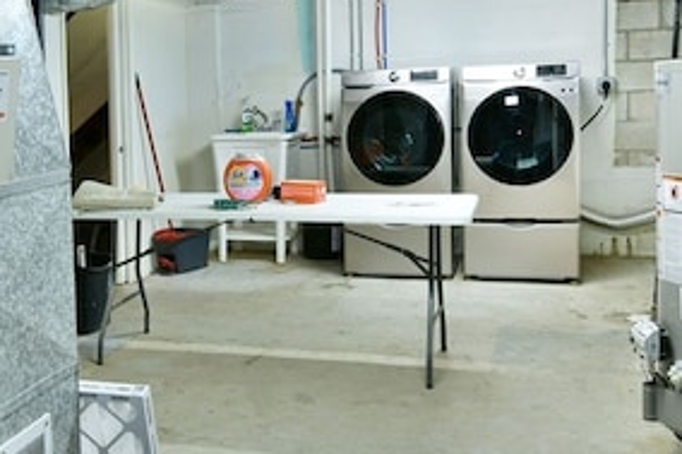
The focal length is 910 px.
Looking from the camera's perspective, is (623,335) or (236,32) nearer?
(623,335)

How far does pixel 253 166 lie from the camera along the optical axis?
444 cm

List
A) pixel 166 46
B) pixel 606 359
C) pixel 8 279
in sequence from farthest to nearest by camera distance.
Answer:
1. pixel 166 46
2. pixel 606 359
3. pixel 8 279

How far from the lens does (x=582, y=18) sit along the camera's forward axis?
261 inches

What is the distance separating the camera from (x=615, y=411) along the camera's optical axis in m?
3.80

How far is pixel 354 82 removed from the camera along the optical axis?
6207 millimetres

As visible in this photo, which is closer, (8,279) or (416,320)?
(8,279)

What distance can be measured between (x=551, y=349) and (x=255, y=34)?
11.7 ft

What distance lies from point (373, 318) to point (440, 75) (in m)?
1.82

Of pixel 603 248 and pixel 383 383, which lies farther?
pixel 603 248

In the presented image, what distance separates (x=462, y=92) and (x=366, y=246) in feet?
3.90

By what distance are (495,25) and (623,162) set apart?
51.1 inches

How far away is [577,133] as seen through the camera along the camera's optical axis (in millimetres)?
6019

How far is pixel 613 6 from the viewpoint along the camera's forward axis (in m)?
6.59

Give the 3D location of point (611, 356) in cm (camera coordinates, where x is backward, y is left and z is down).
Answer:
(-452, -122, 59)

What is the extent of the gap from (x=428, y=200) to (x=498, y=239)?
1.71 meters

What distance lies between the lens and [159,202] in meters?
4.44

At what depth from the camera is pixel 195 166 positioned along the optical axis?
7.04 metres

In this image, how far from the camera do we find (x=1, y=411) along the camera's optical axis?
1.68 metres

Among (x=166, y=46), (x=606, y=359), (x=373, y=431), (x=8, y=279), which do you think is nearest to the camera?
(x=8, y=279)

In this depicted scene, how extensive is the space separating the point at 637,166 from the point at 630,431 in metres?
3.47

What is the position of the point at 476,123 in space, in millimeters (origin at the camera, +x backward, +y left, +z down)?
(-6121, -858, -680)

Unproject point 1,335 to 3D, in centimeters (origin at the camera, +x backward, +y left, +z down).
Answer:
(-166, 65, 21)
